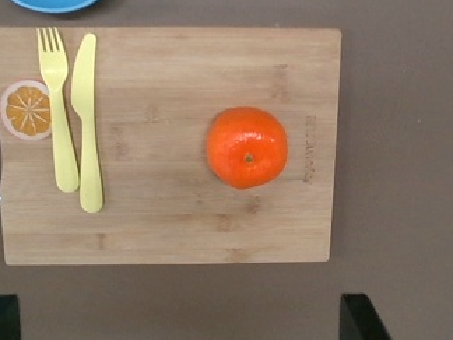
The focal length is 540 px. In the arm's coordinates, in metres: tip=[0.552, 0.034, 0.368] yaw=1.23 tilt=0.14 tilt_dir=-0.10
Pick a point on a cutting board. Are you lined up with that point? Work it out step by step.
Cutting board: pixel (165, 80)
Going straight down, the gripper lands at: (191, 82)
Gap right in the image ~ -0.024 m
Gap up in the image ~ 0.003 m
Image right, in the arm's axes = (cos(yaw), sin(yaw)) = (cos(1.23), sin(1.23)) = (0.334, 0.942)
Image up, in the arm's axes = (-sin(yaw), cos(yaw)) = (-0.942, 0.334)
Move = gap right * image right + gap up * image up = -0.024 * (0.334, 0.942) + 0.003 * (-0.942, 0.334) = (-0.011, -0.022) m
New position = tip + move = (0.552, 0.034) + (-0.011, -0.022) = (0.541, 0.012) m
Distance to move = sqrt((-0.011)**2 + (-0.022)**2) = 0.025 m
Lined up (within 0.02 m)? 0.025 >= 0.02, so no
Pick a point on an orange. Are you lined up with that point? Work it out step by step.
Orange: pixel (246, 144)
Going straight down, the gripper lands at: (191, 82)
Gap right in the image ~ 0.047 m
Gap up in the image ~ -0.045 m
Image right, in the arm's axes = (cos(yaw), sin(yaw)) = (cos(1.23), sin(1.23)) = (0.334, 0.942)
Image up, in the arm's axes = (-sin(yaw), cos(yaw)) = (-0.942, 0.334)
Move = gap right * image right + gap up * image up = 0.047 * (0.334, 0.942) + (-0.045) * (-0.942, 0.334) = (0.058, 0.029) m
New position = tip + move = (0.552, 0.034) + (0.058, 0.029) = (0.610, 0.063) m
Distance to move = sqrt(0.058**2 + 0.029**2) = 0.065 m
Lined up (within 0.02 m)? 0.065 >= 0.02, so no
